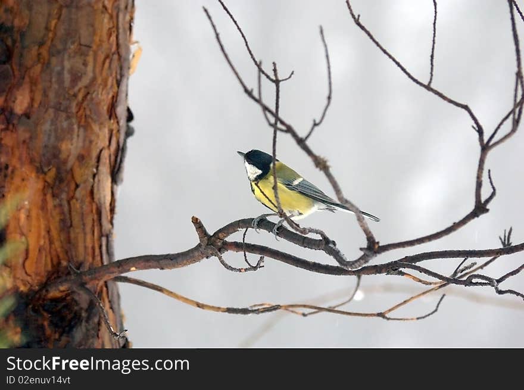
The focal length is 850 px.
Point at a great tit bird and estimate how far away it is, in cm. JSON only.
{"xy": [287, 189], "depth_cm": 72.4}
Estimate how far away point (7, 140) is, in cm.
63.5
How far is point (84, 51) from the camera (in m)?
0.65
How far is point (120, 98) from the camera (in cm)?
67.8
